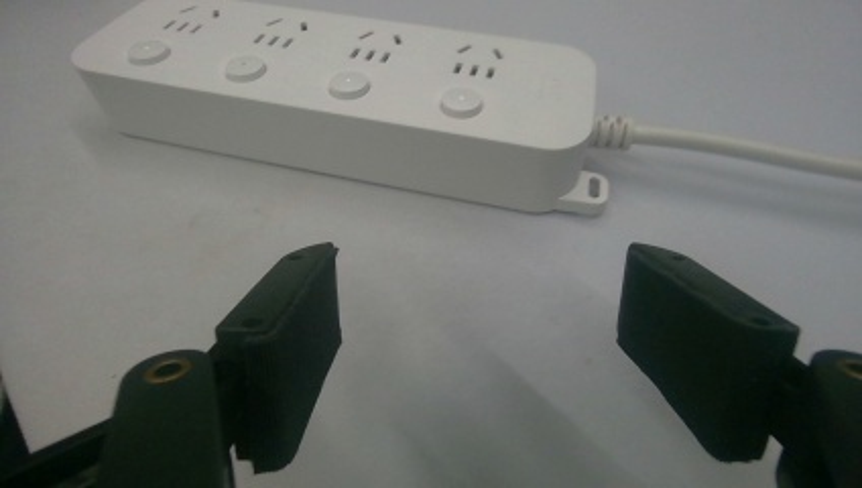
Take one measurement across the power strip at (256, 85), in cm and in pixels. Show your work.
Physical size ≈ 19.8 cm
Endpoints: (73, 58), (590, 135)
Apparent size = √((590 - 73)² + (135 - 58)²) = 523 px
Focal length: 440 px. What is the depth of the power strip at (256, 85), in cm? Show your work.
Depth = focal length · physical size / apparent size = 440 · 19.8 / 523 = 16.7 cm
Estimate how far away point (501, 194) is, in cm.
16.3
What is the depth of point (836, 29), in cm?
25.9
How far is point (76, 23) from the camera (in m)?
0.250
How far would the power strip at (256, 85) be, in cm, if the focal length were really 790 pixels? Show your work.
Depth = focal length · physical size / apparent size = 790 · 19.8 / 523 = 29.9 cm
